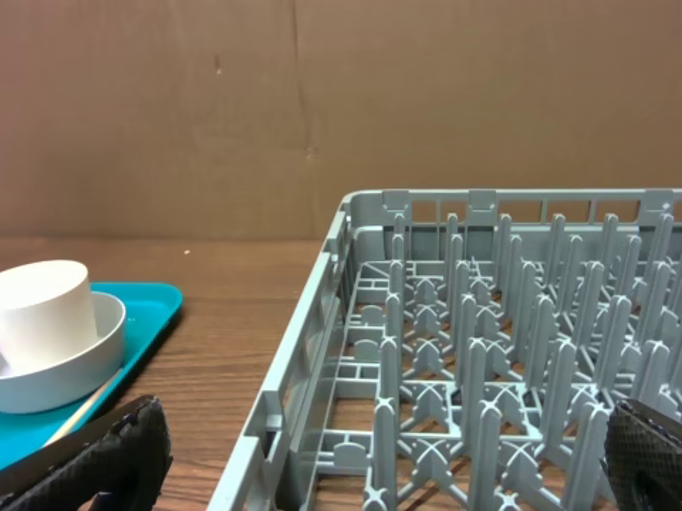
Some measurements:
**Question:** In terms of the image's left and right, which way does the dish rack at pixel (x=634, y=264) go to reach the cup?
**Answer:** left

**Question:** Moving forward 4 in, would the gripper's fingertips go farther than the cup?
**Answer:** nope

